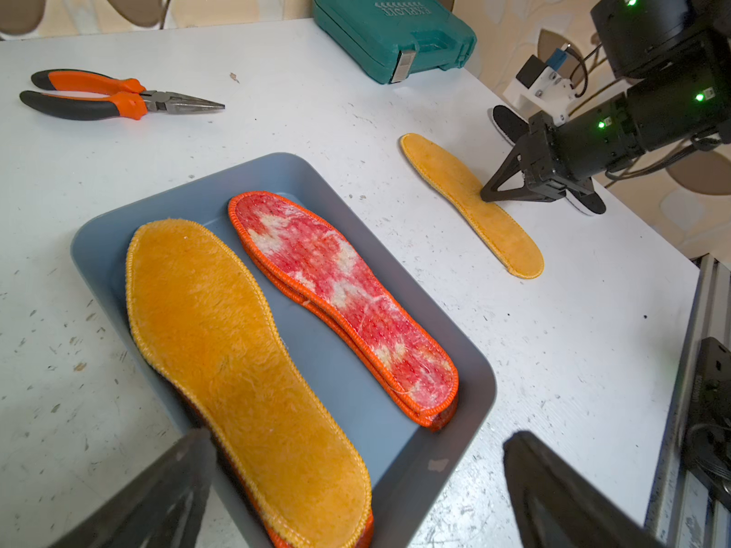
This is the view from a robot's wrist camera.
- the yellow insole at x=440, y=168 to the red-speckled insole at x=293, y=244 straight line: 24 cm
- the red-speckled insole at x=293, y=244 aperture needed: 6 cm
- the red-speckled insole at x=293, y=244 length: 24 cm
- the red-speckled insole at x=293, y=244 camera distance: 26 cm
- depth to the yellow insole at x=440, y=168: 40 cm
